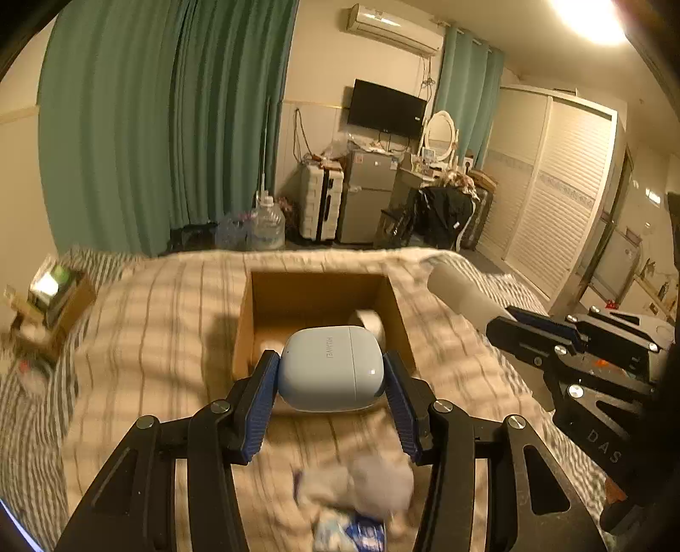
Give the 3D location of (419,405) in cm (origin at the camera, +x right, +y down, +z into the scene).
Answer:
(3.0, 3.9, 7.9)

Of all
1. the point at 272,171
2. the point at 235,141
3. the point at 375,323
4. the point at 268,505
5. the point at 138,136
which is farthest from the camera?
the point at 272,171

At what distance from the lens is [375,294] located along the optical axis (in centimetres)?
44.4

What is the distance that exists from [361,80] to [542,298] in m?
2.607

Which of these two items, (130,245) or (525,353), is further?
(130,245)

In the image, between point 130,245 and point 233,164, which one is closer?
point 130,245

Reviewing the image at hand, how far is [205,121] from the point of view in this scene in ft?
5.379

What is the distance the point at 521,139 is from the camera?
1.817 m

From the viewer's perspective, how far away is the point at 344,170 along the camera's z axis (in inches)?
76.17

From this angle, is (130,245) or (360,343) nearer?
(360,343)

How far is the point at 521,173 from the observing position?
192.9cm

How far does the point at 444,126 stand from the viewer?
2.043 m

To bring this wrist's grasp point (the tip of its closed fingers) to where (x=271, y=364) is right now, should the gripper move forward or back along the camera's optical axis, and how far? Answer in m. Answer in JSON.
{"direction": "back", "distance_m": 0.025}

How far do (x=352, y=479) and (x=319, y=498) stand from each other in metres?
0.043

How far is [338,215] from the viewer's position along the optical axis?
79.47 inches

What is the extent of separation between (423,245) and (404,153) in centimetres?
120.0

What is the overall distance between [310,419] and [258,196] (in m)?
2.168

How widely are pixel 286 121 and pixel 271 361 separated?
2277 millimetres

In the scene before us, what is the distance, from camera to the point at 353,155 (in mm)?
1793

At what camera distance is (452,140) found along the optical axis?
2.136m

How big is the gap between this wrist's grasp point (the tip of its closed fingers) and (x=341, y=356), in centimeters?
2.0

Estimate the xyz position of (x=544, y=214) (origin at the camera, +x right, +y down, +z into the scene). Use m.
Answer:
(2.051, -0.737, 1.801)

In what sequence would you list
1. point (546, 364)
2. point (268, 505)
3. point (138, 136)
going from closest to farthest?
point (546, 364) → point (268, 505) → point (138, 136)

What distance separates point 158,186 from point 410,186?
6.777ft

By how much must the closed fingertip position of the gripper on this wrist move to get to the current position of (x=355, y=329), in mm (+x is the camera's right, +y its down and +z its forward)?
(13, -16, -4)

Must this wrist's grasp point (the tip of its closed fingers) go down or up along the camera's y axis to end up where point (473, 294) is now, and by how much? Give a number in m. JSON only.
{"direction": "up", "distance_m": 0.033}

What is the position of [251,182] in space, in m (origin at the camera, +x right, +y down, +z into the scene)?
(-0.695, -0.954, 2.095)
